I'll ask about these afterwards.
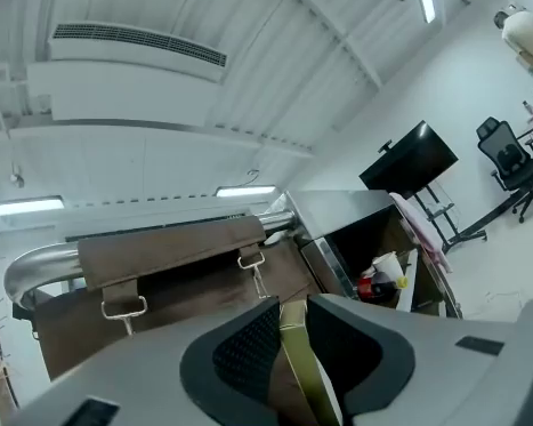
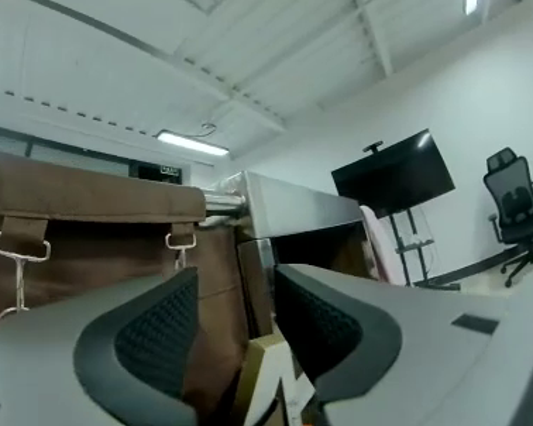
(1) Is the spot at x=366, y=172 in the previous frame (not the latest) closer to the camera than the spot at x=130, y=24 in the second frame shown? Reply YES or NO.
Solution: NO
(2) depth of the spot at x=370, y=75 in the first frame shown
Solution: About 2.0 m
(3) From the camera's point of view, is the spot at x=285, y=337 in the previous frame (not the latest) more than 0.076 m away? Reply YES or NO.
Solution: YES
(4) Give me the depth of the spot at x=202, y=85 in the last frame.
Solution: About 2.0 m
